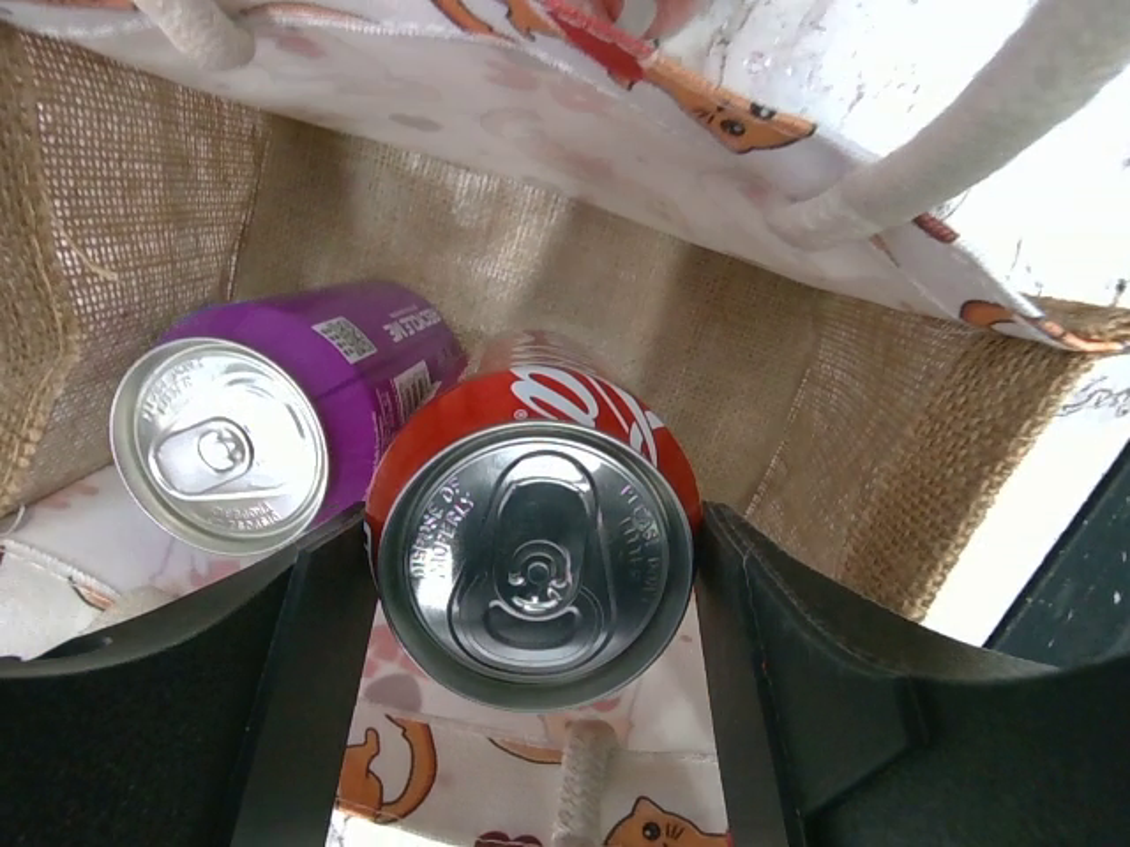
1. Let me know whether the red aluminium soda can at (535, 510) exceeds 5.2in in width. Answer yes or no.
no
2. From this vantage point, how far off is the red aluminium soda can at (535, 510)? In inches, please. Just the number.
4.7
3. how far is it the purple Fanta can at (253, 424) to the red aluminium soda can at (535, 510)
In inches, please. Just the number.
3.2
